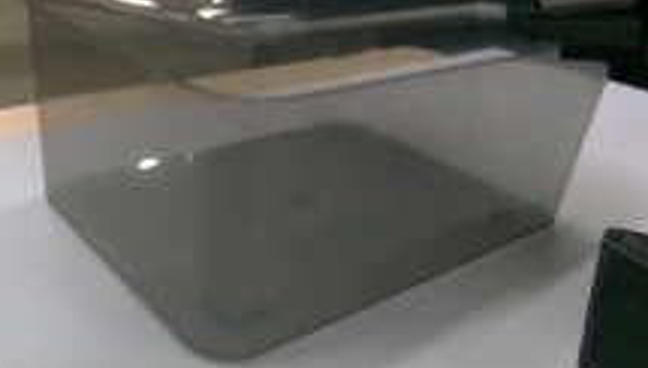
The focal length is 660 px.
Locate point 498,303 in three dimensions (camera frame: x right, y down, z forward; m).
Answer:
(0.072, 0.051, 0.290)

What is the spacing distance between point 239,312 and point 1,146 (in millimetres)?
217

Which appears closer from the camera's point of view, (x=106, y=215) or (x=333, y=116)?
(x=333, y=116)

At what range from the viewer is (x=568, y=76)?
29.5cm

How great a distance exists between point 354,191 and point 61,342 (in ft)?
0.386

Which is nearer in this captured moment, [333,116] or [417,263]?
[333,116]

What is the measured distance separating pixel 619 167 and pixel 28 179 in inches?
14.08

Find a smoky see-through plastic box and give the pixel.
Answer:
(290,215)

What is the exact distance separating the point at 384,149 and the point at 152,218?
0.278 ft

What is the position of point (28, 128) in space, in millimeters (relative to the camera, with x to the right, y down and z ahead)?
(-191, -37, 401)

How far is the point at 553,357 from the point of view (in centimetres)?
26.3

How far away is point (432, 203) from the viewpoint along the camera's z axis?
268 millimetres

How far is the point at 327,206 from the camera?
0.224 metres

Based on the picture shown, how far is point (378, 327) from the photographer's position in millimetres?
261

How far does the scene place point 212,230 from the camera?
20.7cm

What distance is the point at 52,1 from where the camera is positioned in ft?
0.821

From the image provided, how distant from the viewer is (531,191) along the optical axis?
323 millimetres

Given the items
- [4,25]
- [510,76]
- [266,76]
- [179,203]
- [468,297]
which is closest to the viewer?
[266,76]
